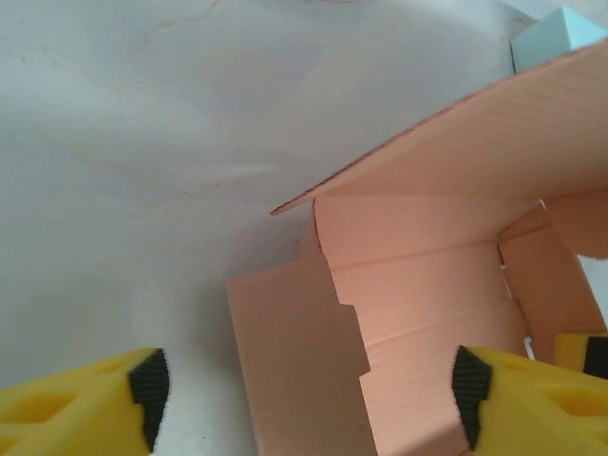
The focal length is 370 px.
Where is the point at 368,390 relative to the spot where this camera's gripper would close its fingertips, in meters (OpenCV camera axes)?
(0.027, 0.040, 0.076)

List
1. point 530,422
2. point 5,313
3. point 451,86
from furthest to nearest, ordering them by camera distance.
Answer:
point 451,86 > point 5,313 > point 530,422

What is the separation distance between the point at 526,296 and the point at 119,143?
0.232m

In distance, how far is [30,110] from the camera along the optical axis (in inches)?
4.93

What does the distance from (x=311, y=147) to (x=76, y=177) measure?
10.0 cm

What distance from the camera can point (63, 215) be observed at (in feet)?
0.410

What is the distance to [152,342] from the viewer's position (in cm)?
13.1

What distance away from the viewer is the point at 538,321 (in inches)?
8.68

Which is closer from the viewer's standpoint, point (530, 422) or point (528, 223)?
point (530, 422)

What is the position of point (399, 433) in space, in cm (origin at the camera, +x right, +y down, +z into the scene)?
(4.5, 9.7, 17.5)

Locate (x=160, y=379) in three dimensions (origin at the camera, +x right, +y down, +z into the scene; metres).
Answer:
(-0.036, 0.037, 0.091)

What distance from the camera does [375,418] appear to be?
0.555 feet

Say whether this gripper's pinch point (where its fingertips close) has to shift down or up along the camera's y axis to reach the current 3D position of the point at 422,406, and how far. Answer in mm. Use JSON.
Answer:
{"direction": "down", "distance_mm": 54}

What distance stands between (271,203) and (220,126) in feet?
0.128

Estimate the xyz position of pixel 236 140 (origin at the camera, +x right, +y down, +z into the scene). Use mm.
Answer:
(-30, -38, 162)

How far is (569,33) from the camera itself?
258 millimetres

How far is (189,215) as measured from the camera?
0.479 feet

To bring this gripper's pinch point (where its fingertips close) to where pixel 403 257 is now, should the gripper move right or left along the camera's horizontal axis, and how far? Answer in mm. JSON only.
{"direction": "right", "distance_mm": 49}

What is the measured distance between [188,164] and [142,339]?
0.068 m

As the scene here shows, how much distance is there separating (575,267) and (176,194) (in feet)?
0.673

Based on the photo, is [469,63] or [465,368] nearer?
[465,368]

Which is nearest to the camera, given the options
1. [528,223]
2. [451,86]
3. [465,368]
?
[465,368]

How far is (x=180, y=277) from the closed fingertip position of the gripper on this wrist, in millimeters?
69

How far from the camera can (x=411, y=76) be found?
229 mm

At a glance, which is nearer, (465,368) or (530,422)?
(530,422)

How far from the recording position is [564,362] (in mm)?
192
